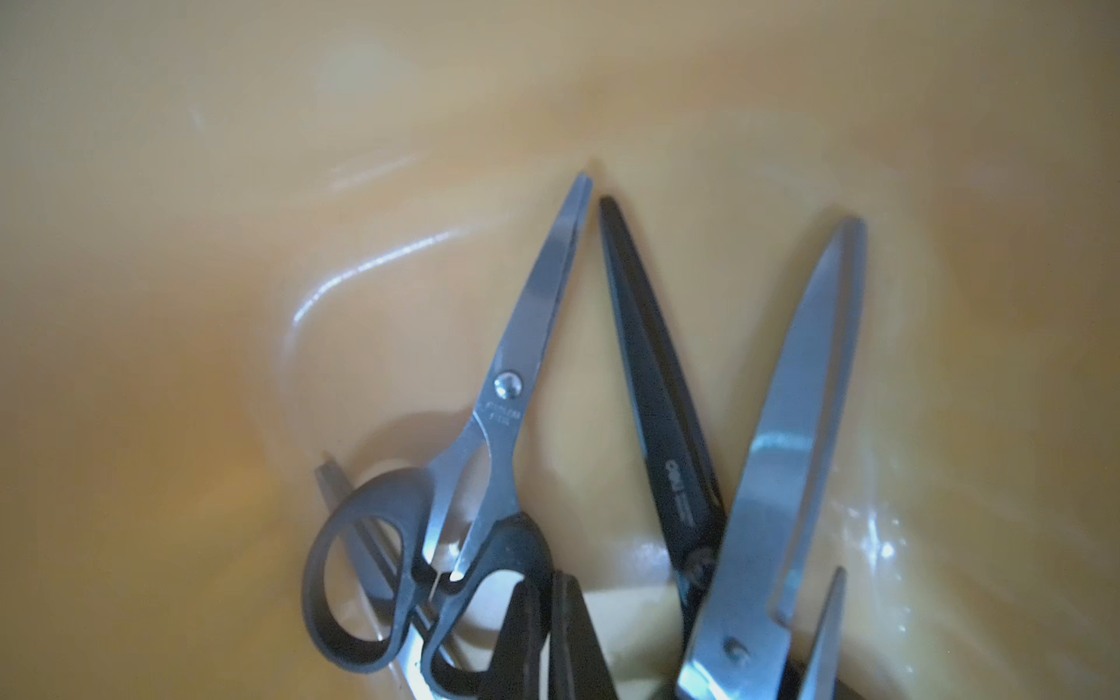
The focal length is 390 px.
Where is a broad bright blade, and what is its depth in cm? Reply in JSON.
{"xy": [737, 650], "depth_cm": 8.3}
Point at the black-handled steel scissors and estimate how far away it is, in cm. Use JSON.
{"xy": [406, 497], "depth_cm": 9.6}
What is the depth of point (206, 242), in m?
0.09
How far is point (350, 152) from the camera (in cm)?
8.5
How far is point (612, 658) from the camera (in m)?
0.10
